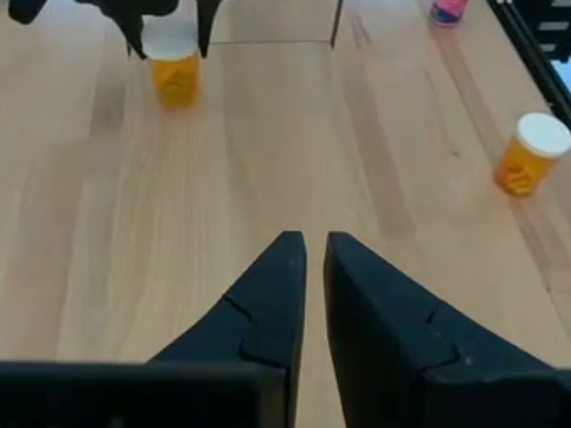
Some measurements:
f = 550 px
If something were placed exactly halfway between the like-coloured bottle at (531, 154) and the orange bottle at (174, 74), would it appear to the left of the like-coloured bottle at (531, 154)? Yes
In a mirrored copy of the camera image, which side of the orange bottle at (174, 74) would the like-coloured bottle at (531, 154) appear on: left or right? Left
